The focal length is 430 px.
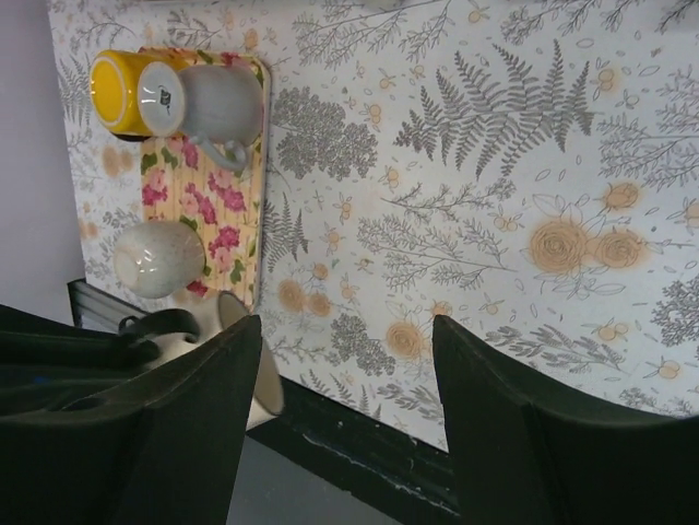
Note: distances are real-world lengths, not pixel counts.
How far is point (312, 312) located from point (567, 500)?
1.431 ft

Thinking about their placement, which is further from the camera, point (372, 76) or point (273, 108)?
point (273, 108)

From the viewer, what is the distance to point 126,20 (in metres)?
0.534

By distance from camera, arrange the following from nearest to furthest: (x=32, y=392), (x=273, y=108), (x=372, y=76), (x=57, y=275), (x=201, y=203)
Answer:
(x=32, y=392)
(x=372, y=76)
(x=273, y=108)
(x=201, y=203)
(x=57, y=275)

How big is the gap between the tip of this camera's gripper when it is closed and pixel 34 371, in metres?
0.167

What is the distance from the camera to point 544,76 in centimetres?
31.1

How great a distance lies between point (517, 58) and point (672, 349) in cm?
24.3

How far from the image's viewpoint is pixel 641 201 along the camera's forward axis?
0.981 feet

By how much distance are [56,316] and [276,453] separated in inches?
19.98

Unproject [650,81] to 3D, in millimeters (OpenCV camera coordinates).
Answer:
(198, -123, 280)

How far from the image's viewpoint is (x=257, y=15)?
429mm

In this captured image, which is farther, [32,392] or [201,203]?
[201,203]

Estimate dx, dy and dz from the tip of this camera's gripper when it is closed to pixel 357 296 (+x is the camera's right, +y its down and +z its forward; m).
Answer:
(0.010, 0.012, 0.302)

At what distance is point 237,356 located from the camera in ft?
0.379

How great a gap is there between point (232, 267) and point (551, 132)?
0.384 metres

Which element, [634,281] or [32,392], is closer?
[32,392]

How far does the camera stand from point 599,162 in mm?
307

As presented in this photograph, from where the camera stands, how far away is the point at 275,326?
0.529 meters

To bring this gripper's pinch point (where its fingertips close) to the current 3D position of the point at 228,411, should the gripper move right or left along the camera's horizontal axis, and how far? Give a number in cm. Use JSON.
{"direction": "left", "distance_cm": 2.9}

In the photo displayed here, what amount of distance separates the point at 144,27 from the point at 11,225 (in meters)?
0.405

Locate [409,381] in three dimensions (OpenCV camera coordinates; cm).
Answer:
(6.1, 11.8, 44.4)

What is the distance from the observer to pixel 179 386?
3.30 inches

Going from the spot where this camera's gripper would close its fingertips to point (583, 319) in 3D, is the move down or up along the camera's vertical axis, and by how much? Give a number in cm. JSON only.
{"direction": "down", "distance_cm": 2.3}

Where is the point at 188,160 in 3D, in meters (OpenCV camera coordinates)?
(-0.200, -0.132, 0.529)

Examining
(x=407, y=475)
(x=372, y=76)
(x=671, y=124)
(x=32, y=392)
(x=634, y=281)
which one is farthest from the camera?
(x=407, y=475)

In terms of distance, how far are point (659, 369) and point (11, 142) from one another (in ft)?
2.850

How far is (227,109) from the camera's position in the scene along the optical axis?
415 mm
